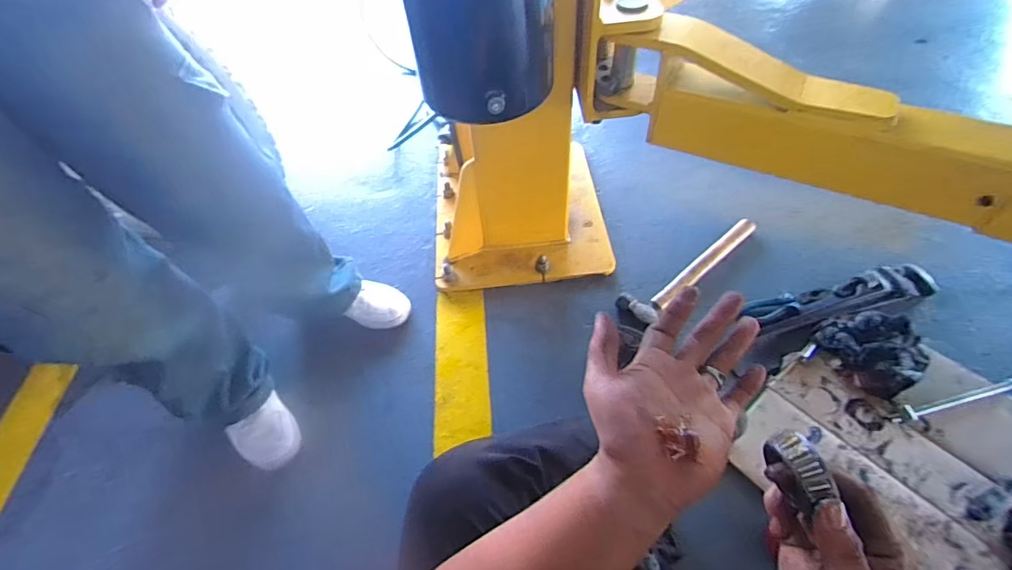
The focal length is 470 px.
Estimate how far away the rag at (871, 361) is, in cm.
87.4
